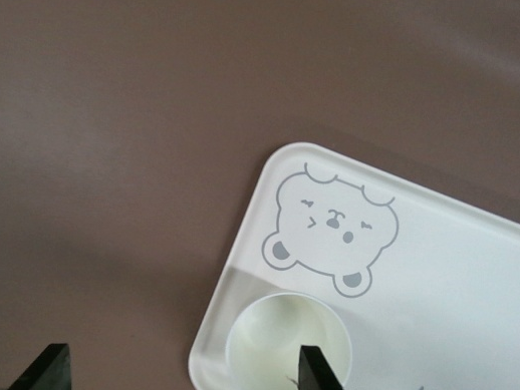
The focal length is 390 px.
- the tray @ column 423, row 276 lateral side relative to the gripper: right
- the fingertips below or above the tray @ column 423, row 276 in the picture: below
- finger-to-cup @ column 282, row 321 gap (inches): 6.6
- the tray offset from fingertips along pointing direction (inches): 5.9
